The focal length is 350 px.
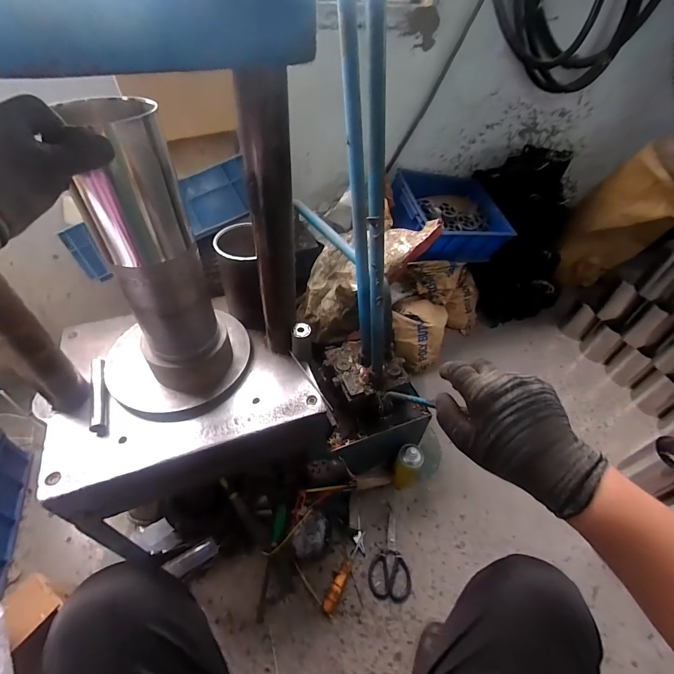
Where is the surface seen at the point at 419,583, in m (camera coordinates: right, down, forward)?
(0.198, 0.590, 0.846)

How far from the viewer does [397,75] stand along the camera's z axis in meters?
1.049

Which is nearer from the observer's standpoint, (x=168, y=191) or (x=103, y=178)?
(x=103, y=178)

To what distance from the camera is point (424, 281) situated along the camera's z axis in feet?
3.983

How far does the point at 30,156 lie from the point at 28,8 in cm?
10.3

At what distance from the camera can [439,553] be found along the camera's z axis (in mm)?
889

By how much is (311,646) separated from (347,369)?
59.3 cm

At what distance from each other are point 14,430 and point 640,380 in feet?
6.352

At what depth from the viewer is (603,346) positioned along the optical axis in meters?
1.330

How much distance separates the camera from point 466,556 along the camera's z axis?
0.905 m

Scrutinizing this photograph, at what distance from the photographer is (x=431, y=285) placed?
1.215 metres

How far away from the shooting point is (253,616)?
77.7 cm

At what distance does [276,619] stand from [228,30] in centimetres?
102.4

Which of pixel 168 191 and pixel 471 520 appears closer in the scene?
pixel 168 191

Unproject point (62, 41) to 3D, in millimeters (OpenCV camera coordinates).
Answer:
(-216, -233, 278)

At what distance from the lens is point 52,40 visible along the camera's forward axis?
0.275 m

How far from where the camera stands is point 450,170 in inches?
52.40

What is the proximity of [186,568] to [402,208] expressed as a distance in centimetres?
114.8

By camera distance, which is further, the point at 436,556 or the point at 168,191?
the point at 436,556

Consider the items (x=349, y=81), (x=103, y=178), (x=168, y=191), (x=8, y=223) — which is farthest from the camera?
(x=349, y=81)

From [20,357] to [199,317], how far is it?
26.0 centimetres

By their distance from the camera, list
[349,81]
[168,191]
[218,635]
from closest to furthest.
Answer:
[168,191] < [349,81] < [218,635]

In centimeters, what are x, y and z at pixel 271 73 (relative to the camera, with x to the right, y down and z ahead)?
(-7.4, -30.1, 40.3)
